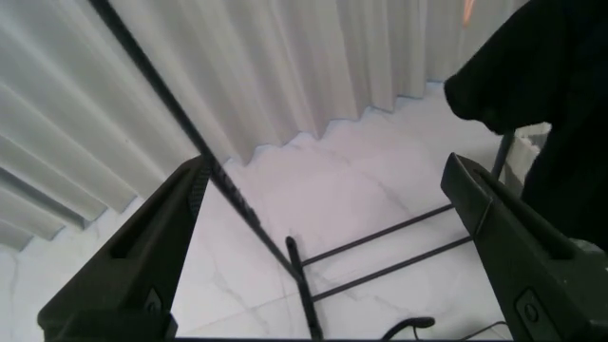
The surface at (39, 98) and the surface at (308, 318) sit about 1.18m from each other.
Between the surface at (205, 30) and the surface at (231, 104), the lens is nearest to the surface at (205, 30).
From the camera's viewpoint, the closer of the surface at (308, 318) and the surface at (250, 66) is the surface at (308, 318).
The depth of the surface at (330, 189) is 1.36m.
In this photo, of the surface at (154, 175) and the surface at (39, 98), the more distant one is the surface at (154, 175).
